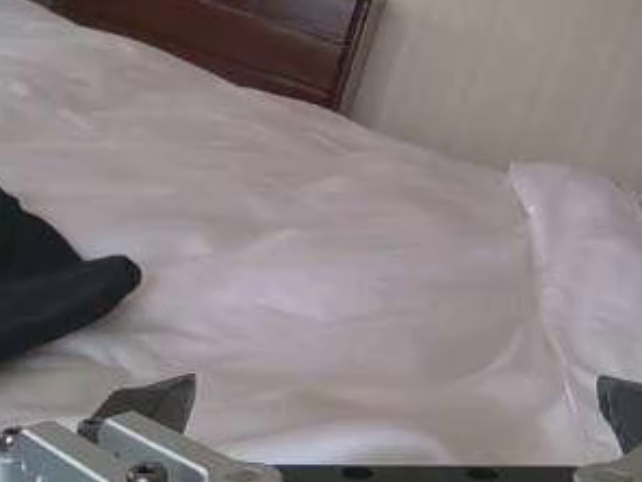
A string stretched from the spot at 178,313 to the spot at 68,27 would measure 1101 millimetres.
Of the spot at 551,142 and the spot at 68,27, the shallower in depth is the spot at 68,27.
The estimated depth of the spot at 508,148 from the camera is 3552 millimetres.
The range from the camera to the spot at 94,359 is 498 millimetres.
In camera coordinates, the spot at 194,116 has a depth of 1148 millimetres.
